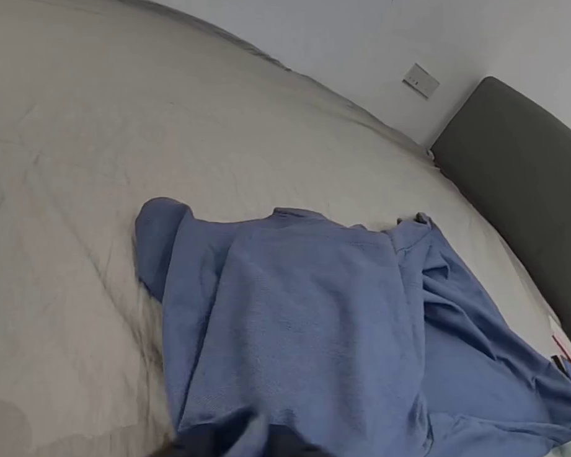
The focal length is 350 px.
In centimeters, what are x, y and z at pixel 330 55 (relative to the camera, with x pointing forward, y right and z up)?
(124.0, 18.2, 65.4)

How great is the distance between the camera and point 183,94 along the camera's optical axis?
1.554 feet

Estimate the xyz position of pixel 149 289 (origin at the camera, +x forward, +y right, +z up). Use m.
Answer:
(0.195, -0.080, -0.035)

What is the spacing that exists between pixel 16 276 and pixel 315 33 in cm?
128.4

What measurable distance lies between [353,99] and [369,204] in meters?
1.00

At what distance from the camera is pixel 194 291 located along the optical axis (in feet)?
0.64

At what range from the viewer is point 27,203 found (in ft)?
0.62

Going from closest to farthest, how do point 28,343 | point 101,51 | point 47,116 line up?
point 28,343 → point 47,116 → point 101,51

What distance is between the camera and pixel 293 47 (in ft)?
3.90

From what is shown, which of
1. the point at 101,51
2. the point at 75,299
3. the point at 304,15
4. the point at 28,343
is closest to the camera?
the point at 28,343

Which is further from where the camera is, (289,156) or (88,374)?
(289,156)

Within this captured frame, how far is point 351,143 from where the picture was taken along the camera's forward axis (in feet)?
2.52

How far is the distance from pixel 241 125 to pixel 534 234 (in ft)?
3.66

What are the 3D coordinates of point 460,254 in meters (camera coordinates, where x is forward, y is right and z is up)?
(0.643, 0.346, -0.042)

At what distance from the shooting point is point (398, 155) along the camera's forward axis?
100.9cm

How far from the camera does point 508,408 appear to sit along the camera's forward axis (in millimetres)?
327

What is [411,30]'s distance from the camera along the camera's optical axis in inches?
48.25

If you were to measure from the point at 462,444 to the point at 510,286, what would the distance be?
0.65 meters

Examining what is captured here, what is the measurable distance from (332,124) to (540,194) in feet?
2.80

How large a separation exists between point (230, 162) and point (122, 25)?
54.9 centimetres

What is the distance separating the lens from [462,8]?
3.883 ft

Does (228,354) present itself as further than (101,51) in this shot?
No

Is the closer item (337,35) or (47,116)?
(47,116)
